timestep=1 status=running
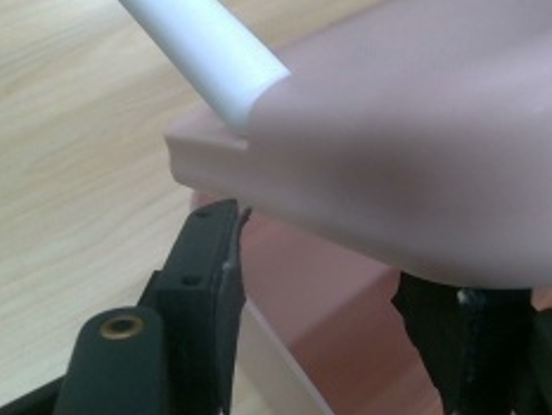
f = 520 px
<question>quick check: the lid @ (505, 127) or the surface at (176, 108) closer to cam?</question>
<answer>the lid @ (505, 127)</answer>
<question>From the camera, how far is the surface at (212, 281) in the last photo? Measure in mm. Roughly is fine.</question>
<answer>78 mm</answer>
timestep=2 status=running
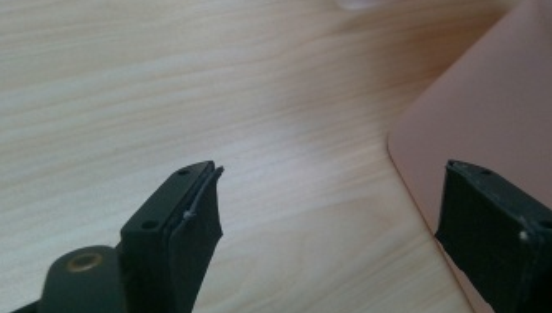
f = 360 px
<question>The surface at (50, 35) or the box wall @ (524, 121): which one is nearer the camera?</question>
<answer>the box wall @ (524, 121)</answer>
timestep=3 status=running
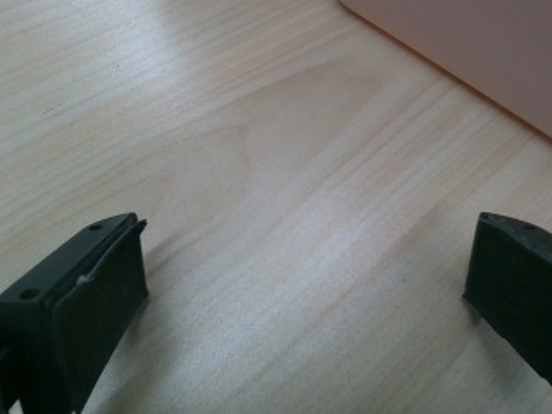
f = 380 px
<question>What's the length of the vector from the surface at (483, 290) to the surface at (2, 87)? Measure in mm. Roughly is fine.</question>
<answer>165 mm</answer>
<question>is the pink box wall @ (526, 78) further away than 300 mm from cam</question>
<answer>no</answer>
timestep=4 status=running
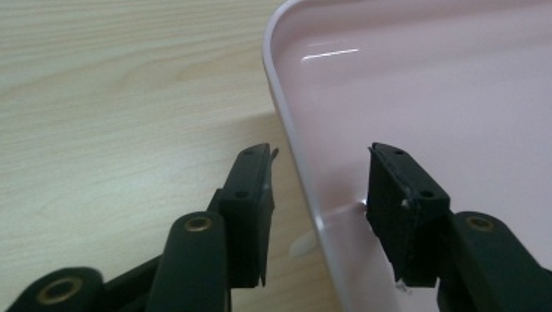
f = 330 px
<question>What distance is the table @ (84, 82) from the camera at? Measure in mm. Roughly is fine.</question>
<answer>190 mm</answer>
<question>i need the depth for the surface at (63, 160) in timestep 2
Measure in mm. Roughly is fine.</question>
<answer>185 mm</answer>
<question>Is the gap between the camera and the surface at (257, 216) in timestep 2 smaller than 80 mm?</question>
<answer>no</answer>
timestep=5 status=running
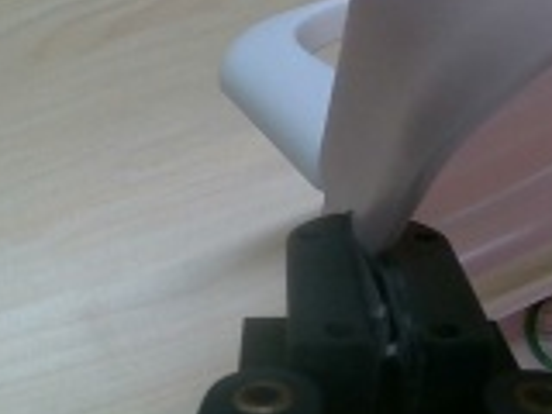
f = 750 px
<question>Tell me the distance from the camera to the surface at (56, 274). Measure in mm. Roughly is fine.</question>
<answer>322 mm</answer>
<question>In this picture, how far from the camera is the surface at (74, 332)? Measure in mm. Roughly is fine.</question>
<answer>317 mm</answer>
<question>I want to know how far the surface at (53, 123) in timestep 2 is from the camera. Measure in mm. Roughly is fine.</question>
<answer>189 mm</answer>
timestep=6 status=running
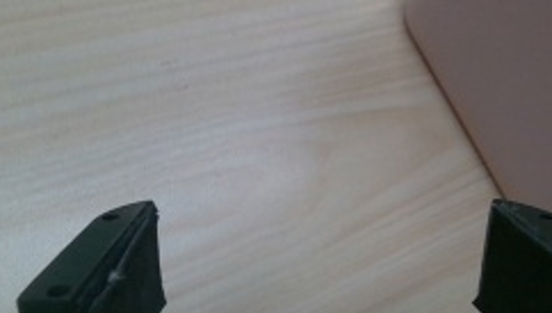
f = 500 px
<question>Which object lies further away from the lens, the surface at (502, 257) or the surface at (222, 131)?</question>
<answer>the surface at (222, 131)</answer>
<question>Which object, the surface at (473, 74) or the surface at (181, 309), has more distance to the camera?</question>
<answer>the surface at (473, 74)</answer>
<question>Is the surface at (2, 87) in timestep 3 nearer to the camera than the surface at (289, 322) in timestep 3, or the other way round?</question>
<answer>the surface at (289, 322) in timestep 3</answer>
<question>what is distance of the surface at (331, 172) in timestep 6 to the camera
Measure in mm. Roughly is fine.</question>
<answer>190 mm</answer>
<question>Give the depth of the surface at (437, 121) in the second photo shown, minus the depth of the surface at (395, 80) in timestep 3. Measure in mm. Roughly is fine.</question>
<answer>32 mm</answer>
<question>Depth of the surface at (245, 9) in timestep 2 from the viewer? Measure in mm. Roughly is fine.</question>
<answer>235 mm</answer>
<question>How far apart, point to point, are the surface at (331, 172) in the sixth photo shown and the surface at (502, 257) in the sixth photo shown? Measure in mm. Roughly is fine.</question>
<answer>102 mm</answer>
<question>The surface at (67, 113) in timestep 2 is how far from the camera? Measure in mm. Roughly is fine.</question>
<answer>192 mm</answer>
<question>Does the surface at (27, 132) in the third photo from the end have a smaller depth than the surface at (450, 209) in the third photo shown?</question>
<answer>no</answer>
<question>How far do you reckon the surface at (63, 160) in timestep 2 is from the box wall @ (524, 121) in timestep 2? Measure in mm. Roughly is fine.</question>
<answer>206 mm</answer>
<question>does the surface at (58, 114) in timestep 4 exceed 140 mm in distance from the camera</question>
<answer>yes</answer>
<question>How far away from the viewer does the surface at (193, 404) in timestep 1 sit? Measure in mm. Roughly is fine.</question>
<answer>78 mm</answer>
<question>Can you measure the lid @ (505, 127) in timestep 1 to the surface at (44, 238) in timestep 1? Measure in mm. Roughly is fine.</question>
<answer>293 mm</answer>
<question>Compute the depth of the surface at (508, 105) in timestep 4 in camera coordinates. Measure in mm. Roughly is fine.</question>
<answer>176 mm</answer>
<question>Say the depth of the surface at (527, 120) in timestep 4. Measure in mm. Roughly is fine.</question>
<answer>175 mm</answer>
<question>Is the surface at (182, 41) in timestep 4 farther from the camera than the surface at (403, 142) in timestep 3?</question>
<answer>yes</answer>
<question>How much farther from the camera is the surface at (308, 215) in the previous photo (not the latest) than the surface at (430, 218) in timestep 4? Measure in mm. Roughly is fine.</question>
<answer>262 mm</answer>
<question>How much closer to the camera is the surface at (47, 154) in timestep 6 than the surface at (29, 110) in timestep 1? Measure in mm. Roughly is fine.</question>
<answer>172 mm</answer>
